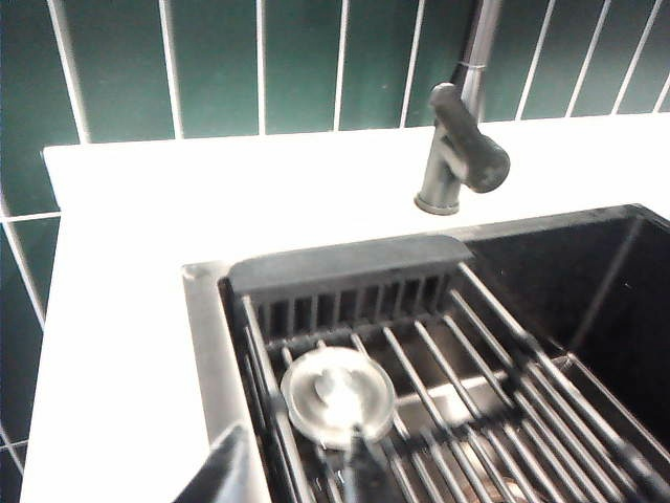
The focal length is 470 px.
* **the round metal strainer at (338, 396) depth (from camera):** 34.8 cm
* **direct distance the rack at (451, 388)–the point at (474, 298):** 7.9 cm
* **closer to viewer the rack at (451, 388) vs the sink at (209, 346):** the sink
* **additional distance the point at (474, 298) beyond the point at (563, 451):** 8.6 cm
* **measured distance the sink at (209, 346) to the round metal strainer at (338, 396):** 10.3 cm
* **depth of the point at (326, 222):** 44.8 cm
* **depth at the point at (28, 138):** 39.3 cm
